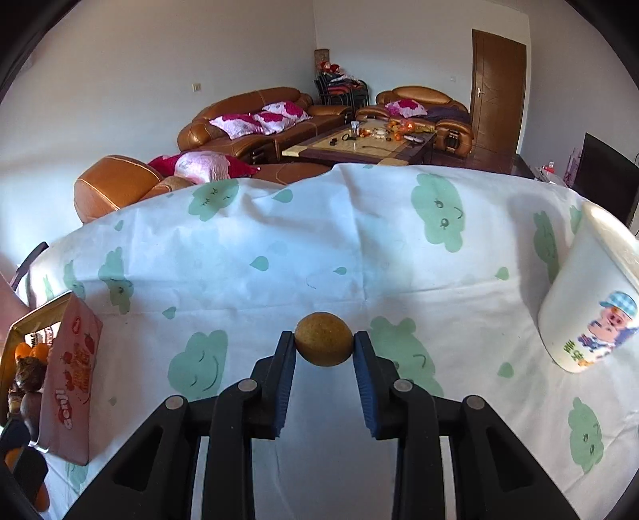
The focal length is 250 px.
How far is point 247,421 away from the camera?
0.207 ft

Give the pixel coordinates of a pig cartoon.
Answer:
[607,327]

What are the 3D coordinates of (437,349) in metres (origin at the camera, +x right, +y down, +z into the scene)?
(0.073, 0.046, 0.137)

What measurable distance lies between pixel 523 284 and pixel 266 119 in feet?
8.618

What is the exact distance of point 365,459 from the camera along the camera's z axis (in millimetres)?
97

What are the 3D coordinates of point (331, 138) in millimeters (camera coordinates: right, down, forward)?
(68, -977, 1565)

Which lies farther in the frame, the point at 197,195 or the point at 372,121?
the point at 372,121

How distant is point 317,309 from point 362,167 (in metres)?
0.120

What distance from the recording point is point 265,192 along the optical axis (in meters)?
0.174

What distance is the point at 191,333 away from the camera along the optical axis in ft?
0.522

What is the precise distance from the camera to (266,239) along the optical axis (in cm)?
16.3

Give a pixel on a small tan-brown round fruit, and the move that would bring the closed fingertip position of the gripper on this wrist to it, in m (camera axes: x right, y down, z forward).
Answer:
(324, 345), offset (0.000, -0.005, -0.020)

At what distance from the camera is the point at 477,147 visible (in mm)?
3050

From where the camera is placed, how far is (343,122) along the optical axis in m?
2.776

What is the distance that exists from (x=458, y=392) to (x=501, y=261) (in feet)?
0.373

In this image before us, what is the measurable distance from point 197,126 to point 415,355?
2594mm

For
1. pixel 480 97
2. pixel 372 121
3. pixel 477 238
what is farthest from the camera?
pixel 480 97

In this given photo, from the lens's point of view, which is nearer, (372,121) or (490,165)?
(372,121)

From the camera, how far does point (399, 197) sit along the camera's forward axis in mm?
166
